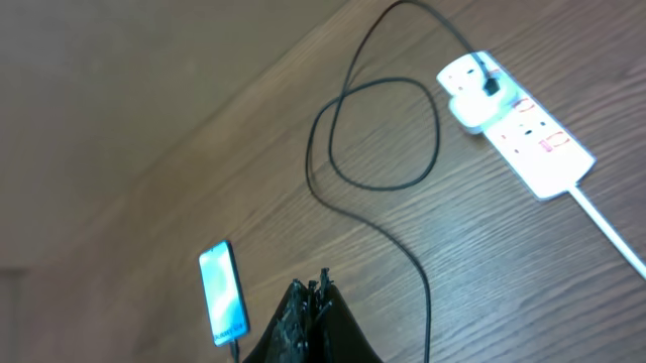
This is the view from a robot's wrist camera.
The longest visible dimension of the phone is 157 mm.
